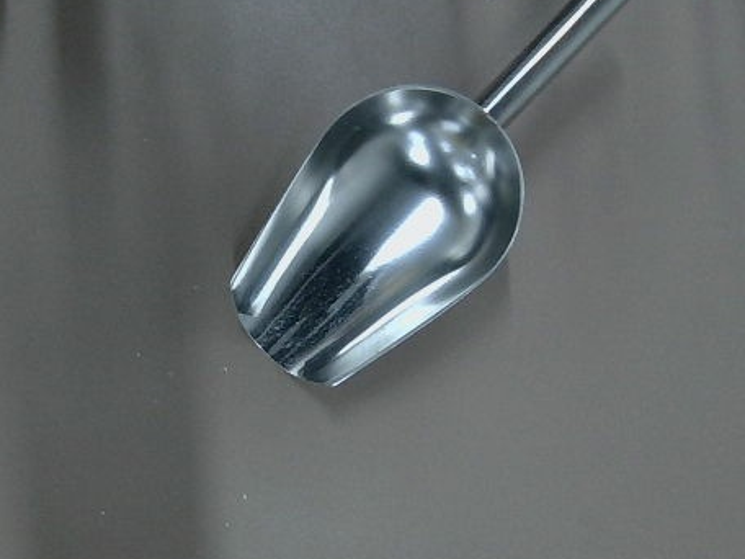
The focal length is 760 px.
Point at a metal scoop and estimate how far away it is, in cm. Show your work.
Pixel: (396, 216)
Edge pixels: (406, 87), (516, 230)
Size in pixels = √((516 - 406)² + (230 - 87)²) = 180 px
Physical size ≈ 8.0 cm
Depth = focal length × physical size / size in pixels = 760 × 8.0 / 180 = 33.8 cm
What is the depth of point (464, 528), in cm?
36.9
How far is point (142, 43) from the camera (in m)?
0.378
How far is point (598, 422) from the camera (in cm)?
36.9
